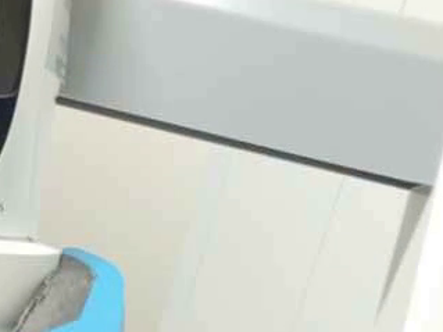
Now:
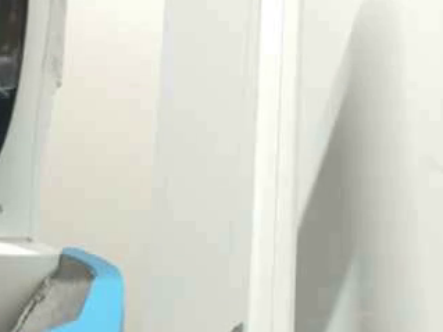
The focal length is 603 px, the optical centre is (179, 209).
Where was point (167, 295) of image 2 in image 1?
out of view
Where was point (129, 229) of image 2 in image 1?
[144, 238]
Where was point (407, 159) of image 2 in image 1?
out of view
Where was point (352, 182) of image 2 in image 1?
out of view
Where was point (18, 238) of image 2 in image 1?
moved
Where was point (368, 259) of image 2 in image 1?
out of view
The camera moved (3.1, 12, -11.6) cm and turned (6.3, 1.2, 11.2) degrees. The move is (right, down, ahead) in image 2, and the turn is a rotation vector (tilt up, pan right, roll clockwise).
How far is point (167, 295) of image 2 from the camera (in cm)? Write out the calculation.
Match in image 1: out of view, so can't triangulate
Depth ≈ 54.9 cm
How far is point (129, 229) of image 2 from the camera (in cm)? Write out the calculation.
Match in image 1: (144, 238)
Lens distortion: small
Without the rotation = (144, 238) rotated by (-6.3, -1.2, -11.2) degrees = (144, 312)
Shift in y = 312 - 229 = 83 px
Pixels from centre = 312 - 209 = 103 px
Depth = (focal length × move down - pixels from centre × move ahead) / shift = (603 × 12 - 103 × (-11.6)) / 83 = (7236 - (-1194.8)) / 83 = 8430.8 / 83 = 101.6 cm
